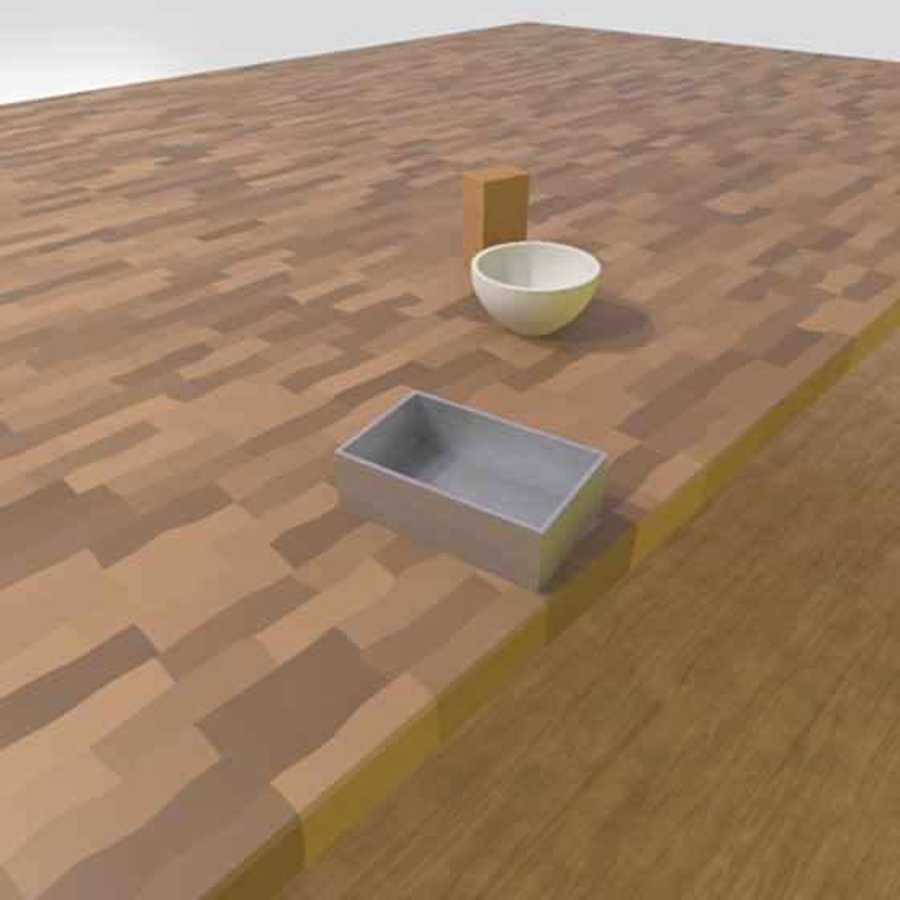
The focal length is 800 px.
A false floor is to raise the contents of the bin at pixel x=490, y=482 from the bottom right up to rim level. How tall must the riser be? about 31 mm
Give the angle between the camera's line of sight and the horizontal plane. about 35 degrees
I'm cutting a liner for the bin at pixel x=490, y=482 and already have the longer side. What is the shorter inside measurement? about 61 mm
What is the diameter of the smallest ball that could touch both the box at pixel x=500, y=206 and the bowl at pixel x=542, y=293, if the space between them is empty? about 46 mm
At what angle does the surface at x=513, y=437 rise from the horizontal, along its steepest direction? about 90 degrees
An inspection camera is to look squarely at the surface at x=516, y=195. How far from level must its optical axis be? about 0 degrees
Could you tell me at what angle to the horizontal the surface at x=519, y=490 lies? about 1 degree
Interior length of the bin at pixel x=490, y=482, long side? about 104 mm
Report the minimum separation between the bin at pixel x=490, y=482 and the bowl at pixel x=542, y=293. about 122 mm
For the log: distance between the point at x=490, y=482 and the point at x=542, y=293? about 153 mm
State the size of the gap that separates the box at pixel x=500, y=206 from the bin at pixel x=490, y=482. about 233 mm
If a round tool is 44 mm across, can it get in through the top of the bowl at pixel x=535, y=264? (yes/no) yes
